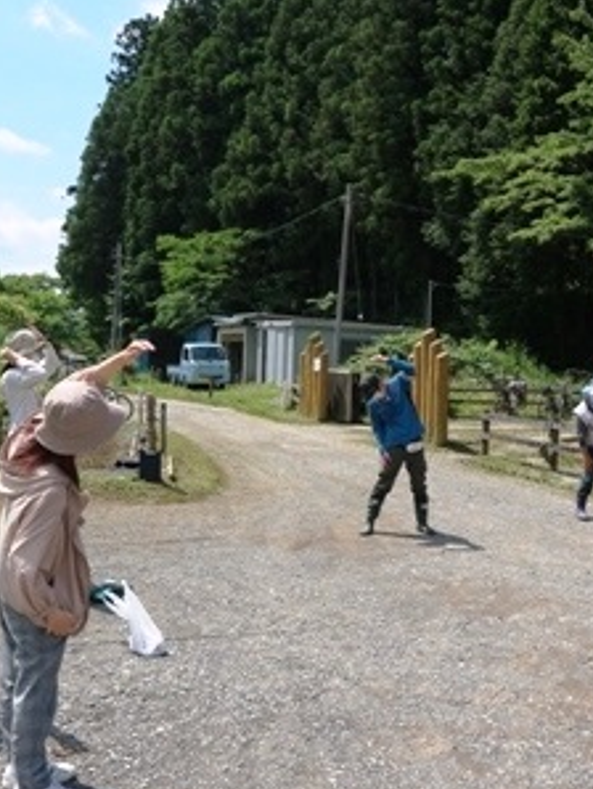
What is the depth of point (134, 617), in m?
4.215
